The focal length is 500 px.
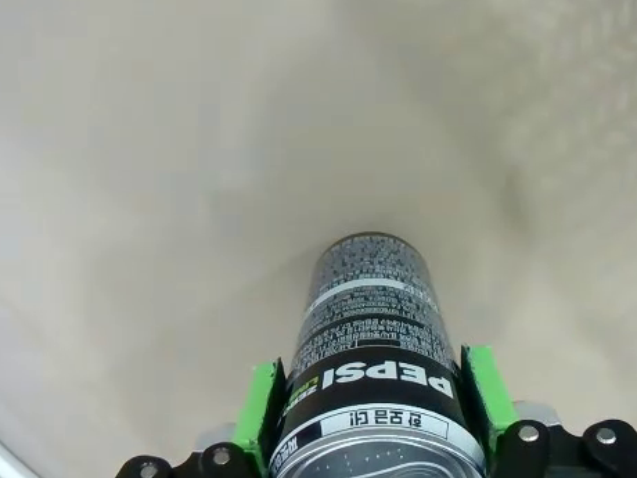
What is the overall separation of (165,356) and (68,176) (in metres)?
0.11

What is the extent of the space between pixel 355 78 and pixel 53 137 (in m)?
0.15

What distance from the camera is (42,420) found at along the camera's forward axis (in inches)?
11.72

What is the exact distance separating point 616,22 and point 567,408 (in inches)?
8.90

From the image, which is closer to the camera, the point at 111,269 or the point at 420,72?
the point at 420,72

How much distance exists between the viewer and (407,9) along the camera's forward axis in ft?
0.65

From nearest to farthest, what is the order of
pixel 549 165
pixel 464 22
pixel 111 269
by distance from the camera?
1. pixel 464 22
2. pixel 549 165
3. pixel 111 269

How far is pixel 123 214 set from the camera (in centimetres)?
23.9

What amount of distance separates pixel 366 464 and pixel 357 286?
0.228 feet

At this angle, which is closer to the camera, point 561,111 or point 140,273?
point 561,111

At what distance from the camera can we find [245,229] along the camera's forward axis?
0.785ft

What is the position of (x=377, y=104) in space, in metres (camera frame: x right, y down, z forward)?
(0.026, -0.059, 0.215)

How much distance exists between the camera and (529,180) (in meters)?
0.23

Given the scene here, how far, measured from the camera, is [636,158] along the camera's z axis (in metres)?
0.22

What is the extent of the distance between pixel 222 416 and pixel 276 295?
91mm

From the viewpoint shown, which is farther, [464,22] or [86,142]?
[86,142]

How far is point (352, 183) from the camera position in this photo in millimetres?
229

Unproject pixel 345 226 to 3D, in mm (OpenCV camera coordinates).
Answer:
(13, -6, 237)

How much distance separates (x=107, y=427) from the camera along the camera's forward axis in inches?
11.58

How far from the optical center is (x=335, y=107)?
217 mm

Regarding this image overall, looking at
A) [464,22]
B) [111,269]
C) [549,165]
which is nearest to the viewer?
[464,22]

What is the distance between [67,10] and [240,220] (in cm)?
13.4

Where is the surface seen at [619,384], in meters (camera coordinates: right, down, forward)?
(0.189, 0.094, 0.270)
